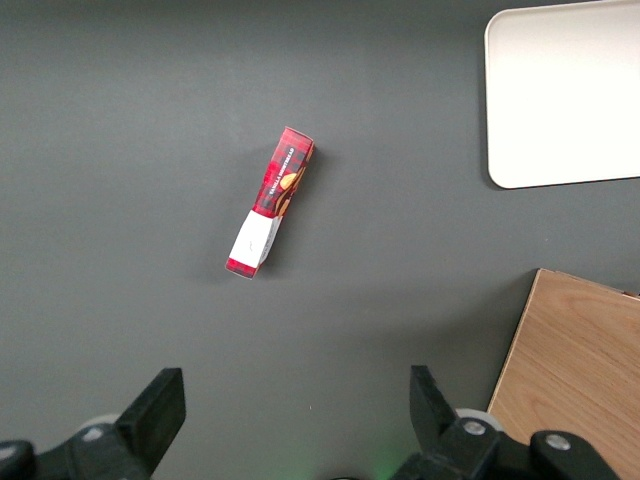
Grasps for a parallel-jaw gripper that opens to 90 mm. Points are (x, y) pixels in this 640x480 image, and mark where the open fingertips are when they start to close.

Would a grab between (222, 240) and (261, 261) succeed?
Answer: No

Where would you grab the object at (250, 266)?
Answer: [[251, 196], [285, 211]]

